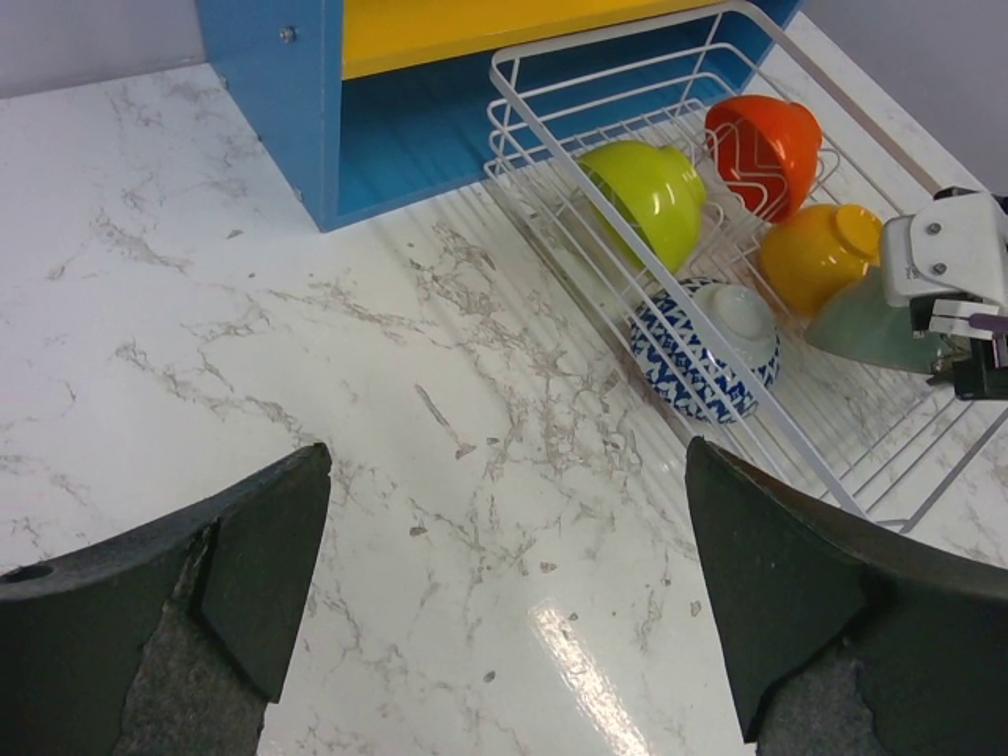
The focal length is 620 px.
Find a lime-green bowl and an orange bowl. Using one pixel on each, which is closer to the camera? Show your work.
Lime-green bowl: pixel (649, 181), depth ≈ 41.0 cm
Orange bowl: pixel (764, 140), depth ≈ 46.6 cm
Comparison: 41.0 < 46.6
Answer: lime-green bowl
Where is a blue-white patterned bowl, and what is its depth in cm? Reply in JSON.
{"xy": [744, 318], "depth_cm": 42.4}
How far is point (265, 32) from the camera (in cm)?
38.4
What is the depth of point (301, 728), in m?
0.32
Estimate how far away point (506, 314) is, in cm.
47.2
